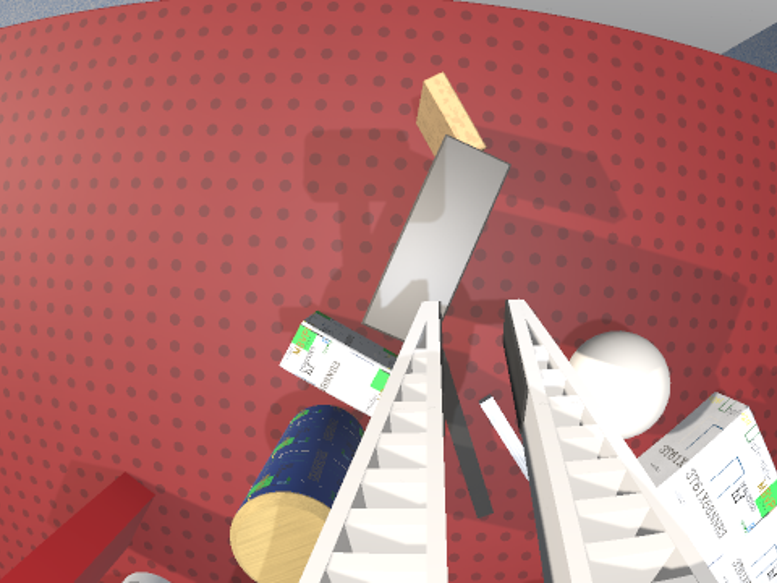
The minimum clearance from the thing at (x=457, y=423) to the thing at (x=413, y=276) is 0.03 meters.
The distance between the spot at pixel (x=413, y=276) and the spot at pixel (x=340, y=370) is 0.12 meters.
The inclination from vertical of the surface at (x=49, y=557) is 0 degrees.
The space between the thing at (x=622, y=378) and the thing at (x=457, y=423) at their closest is 0.06 meters.
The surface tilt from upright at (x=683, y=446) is 0 degrees.
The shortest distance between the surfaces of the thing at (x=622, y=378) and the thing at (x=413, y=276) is 0.10 meters.
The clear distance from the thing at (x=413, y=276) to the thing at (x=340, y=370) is 0.03 meters.
